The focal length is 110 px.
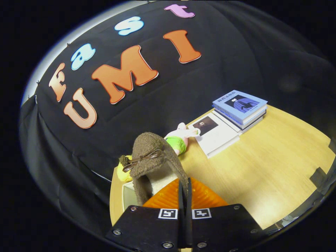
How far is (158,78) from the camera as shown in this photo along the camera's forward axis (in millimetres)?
648

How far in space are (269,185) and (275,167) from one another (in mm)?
73

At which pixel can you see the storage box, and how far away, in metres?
[127,196], 0.296 metres

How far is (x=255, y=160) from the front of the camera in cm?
28.7

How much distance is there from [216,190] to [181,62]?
2.541 feet

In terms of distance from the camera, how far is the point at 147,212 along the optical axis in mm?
61

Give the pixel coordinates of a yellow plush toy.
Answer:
(122, 173)

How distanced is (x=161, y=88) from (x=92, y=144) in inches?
28.17

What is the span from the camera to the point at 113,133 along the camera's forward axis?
2.520ft

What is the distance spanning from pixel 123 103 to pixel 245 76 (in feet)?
3.005

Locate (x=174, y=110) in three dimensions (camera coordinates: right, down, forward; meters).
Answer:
(0.041, -0.119, 0.759)

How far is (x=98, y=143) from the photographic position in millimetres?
781

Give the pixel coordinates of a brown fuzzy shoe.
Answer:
(153, 154)

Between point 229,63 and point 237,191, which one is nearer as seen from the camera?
point 237,191

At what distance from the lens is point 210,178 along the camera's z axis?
0.346 m

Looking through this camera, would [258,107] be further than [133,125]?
No

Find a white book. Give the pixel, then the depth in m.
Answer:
(215,134), 0.467 m

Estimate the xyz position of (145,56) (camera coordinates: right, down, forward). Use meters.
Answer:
(-0.156, -0.481, 0.567)

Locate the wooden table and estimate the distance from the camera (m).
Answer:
(273,167), 0.216 m

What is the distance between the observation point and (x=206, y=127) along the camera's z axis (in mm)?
544

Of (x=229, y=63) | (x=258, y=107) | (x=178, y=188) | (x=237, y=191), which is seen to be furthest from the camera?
(x=229, y=63)

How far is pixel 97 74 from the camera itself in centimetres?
56.3
